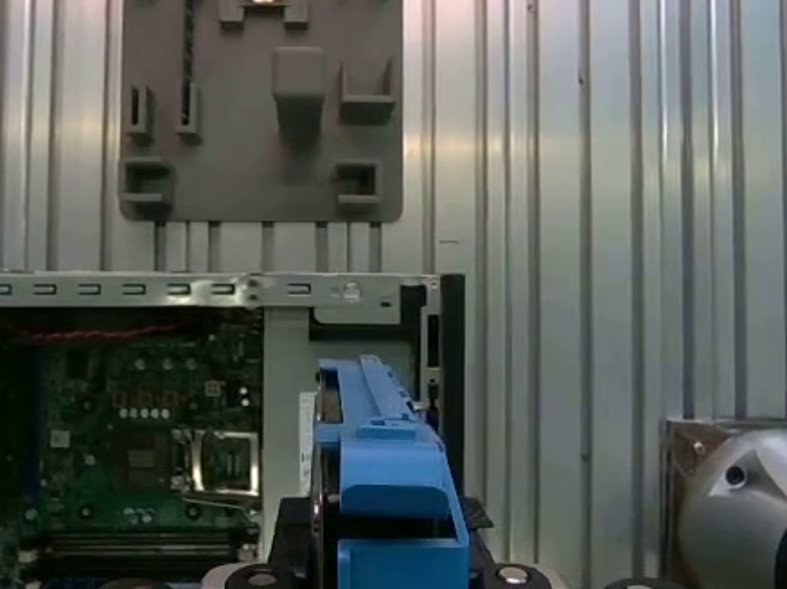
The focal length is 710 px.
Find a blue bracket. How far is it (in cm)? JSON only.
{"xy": [401, 539], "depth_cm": 12.0}
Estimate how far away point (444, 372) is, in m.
0.359
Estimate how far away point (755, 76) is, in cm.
54.7
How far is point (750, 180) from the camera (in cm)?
54.3
